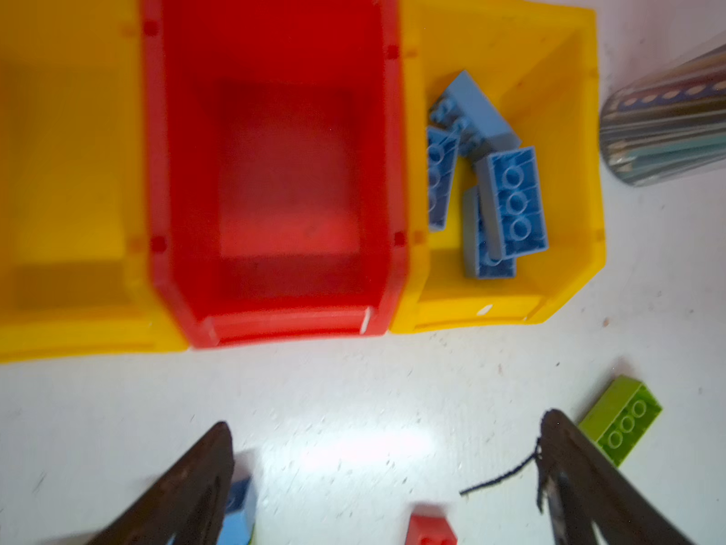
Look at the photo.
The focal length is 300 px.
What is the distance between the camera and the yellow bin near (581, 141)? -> 18.1 cm
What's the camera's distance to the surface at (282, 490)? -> 22.5 cm
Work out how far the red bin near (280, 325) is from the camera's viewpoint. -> 18.6 cm
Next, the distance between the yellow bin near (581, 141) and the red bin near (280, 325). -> 20.8 cm
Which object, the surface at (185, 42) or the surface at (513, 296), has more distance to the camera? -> The surface at (513, 296)
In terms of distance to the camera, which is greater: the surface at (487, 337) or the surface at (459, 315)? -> The surface at (487, 337)
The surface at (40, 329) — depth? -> 15.6 cm
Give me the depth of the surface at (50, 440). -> 19.7 cm
